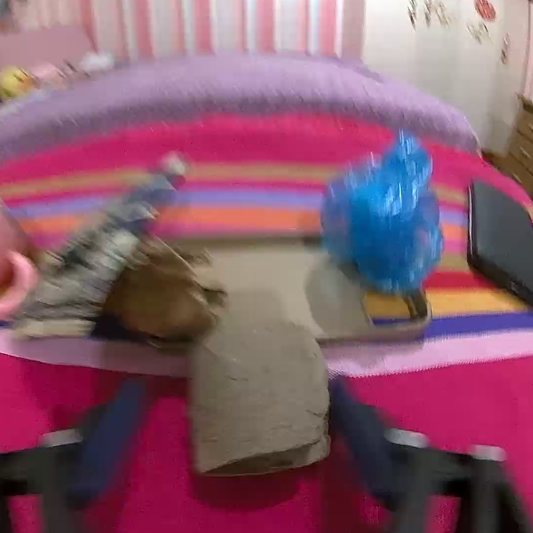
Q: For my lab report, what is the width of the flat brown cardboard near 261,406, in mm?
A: It measures about 52 mm.
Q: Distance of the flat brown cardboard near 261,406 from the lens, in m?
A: It's 0.099 m away.
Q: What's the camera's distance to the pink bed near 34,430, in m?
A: It's roughly 0.110 m from the lens.
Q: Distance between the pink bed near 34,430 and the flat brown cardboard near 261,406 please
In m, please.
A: Close to 0.104 m.
